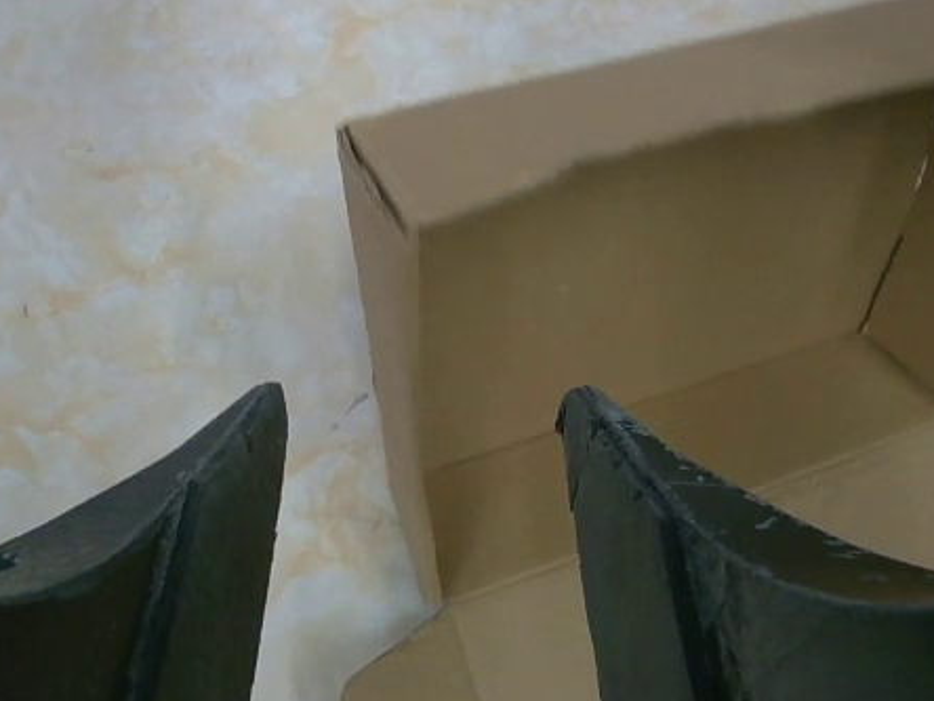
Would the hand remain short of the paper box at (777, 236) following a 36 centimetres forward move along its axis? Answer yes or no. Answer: no
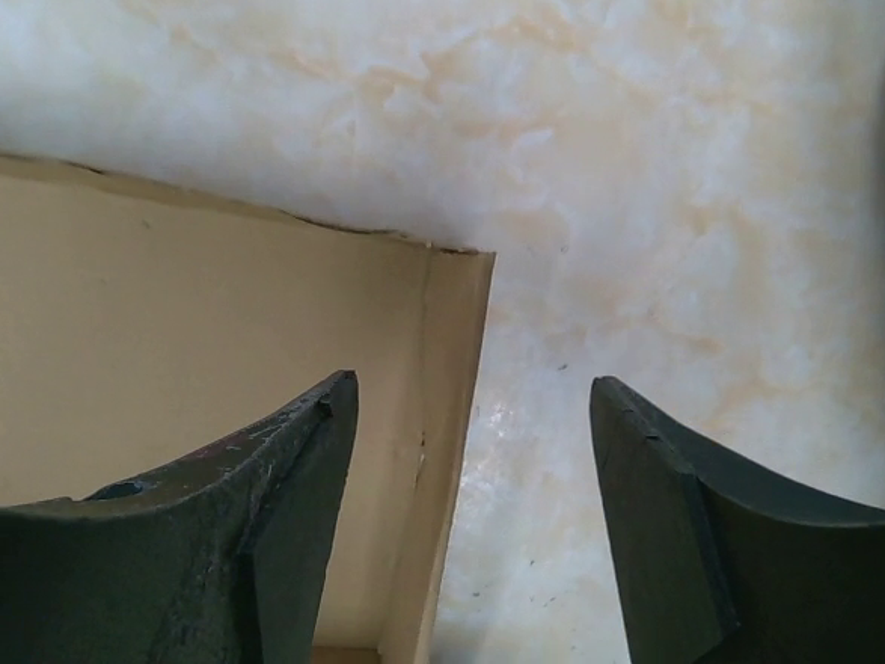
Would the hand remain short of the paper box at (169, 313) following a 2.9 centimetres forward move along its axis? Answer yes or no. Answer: yes
